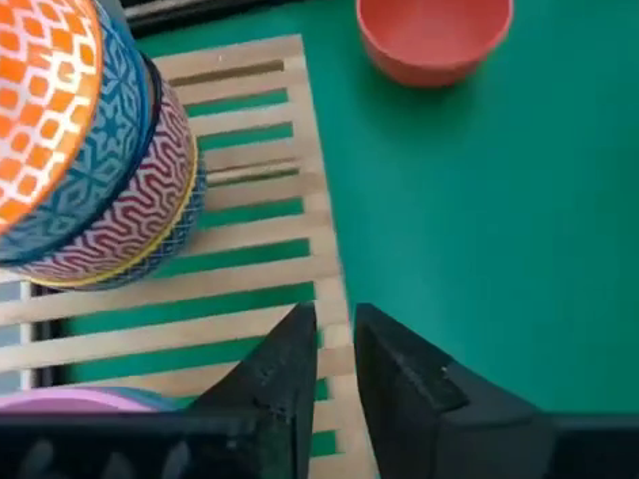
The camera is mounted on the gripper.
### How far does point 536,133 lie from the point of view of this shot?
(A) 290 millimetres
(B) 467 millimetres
(B)

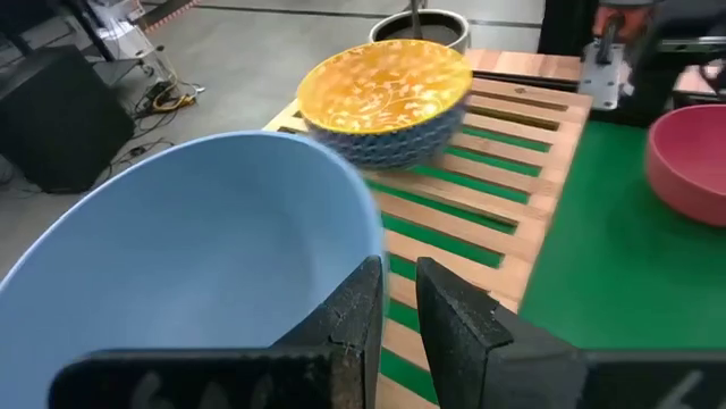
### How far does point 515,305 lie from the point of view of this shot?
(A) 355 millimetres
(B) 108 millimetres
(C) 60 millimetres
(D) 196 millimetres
(D)

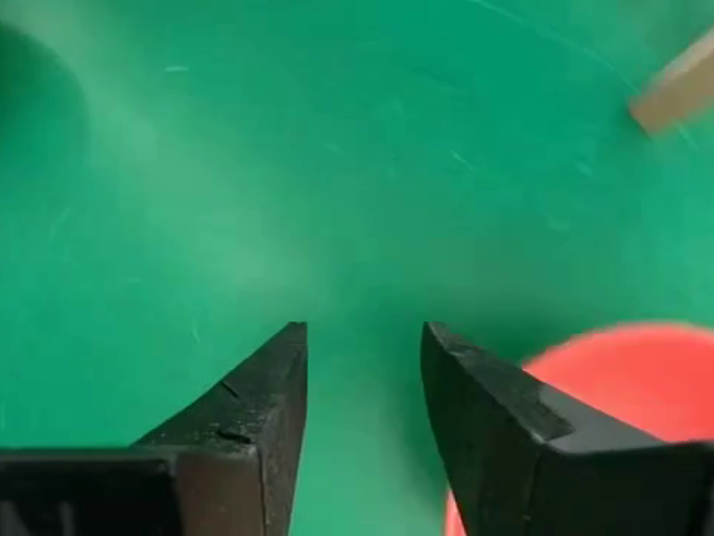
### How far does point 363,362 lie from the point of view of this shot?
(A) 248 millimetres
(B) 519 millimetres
(A)

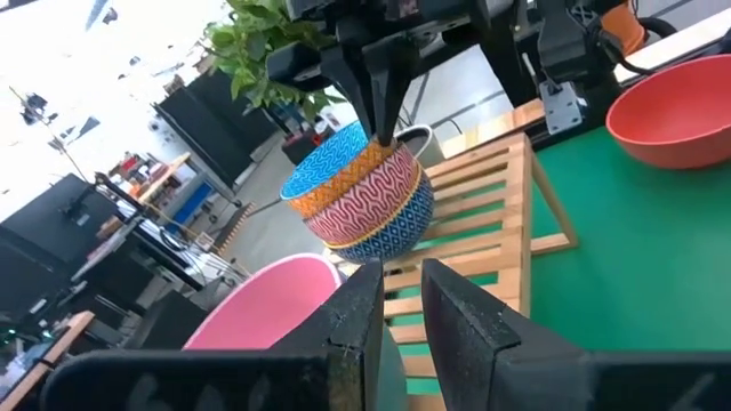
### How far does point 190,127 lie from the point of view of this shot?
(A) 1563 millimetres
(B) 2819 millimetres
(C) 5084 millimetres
(C)

